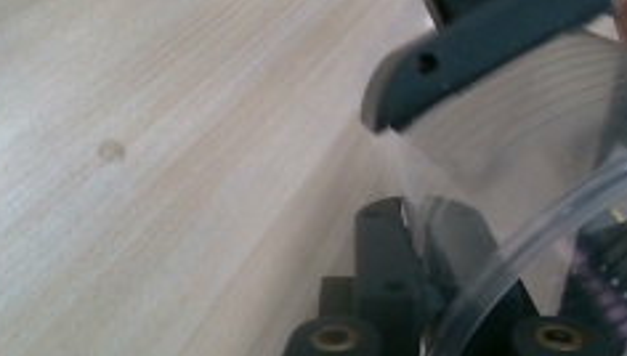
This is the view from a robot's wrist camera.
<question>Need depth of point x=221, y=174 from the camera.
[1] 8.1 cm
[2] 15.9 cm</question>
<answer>[2] 15.9 cm</answer>
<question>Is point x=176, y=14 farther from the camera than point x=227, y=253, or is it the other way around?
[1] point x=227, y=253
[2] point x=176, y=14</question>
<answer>[2] point x=176, y=14</answer>
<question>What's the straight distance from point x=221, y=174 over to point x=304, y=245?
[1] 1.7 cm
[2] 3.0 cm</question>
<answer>[2] 3.0 cm</answer>
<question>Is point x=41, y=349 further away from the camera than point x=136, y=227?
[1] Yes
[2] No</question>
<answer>[2] No</answer>
